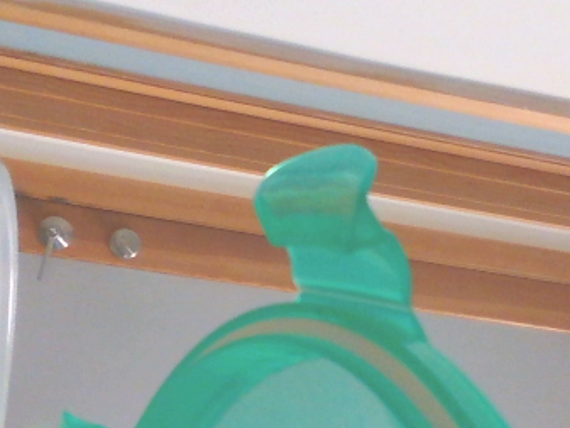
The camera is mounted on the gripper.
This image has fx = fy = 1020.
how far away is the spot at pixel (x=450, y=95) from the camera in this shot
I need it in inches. 38.9
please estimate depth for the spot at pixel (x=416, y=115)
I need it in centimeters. 165.1
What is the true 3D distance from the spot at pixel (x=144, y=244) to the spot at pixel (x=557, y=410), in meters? 0.870
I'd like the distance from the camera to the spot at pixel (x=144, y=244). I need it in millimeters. 1895
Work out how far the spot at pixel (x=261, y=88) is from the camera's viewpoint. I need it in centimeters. 163.0
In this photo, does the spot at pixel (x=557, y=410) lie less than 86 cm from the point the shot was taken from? Nope
